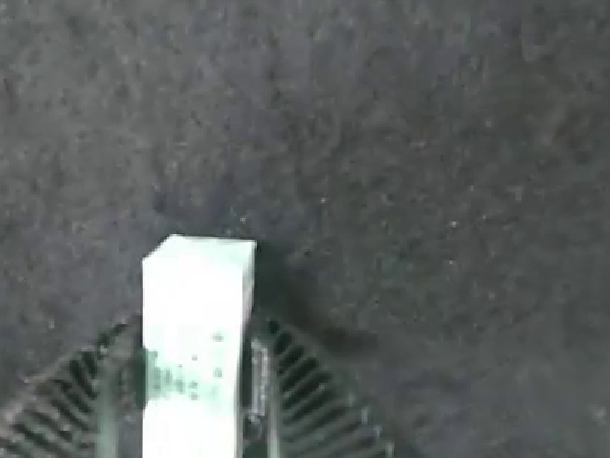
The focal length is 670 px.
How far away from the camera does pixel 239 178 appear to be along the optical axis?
121mm

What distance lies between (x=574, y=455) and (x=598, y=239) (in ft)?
0.142

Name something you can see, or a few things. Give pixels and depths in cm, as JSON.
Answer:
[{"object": "small white eraser", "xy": [194, 400], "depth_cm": 12.1}]

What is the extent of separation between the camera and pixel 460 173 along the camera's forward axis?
0.120m

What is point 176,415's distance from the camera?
0.401ft

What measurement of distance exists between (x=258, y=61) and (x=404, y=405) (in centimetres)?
7.1

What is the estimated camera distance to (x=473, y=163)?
4.69 inches

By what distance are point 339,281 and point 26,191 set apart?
0.061 metres

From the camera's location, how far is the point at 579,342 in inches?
5.01

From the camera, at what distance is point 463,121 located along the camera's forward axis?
117mm

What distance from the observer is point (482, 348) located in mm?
127

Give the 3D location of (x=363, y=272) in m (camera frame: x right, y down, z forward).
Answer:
(0.011, 0.008, 0.124)

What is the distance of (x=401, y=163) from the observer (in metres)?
0.120

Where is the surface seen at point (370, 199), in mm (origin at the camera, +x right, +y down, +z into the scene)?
(12, -5, 121)

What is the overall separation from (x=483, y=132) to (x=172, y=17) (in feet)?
0.185
